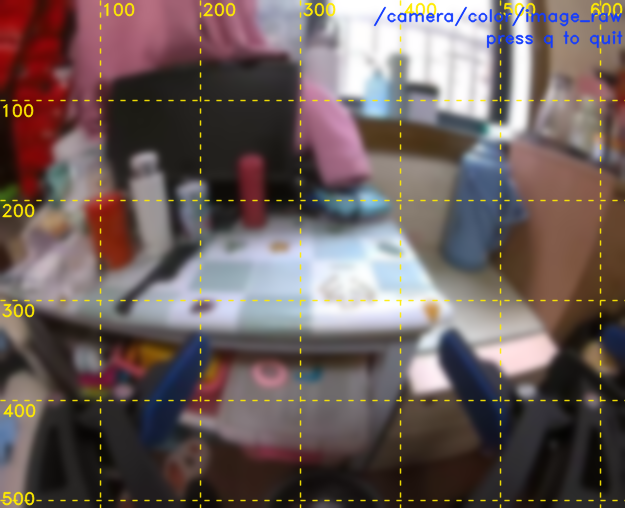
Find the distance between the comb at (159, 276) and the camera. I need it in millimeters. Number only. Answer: 445
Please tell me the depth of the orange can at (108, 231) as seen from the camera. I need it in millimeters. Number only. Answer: 424
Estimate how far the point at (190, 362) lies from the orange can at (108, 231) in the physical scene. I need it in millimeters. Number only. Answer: 481
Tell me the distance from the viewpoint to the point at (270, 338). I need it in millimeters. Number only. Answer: 376
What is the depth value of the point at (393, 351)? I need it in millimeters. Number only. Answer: 397
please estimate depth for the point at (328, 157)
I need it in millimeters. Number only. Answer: 605
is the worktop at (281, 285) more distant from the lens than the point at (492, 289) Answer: Nope.
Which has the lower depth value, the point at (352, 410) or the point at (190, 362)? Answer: point at (190, 362)
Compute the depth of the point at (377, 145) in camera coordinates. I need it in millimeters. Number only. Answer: 703
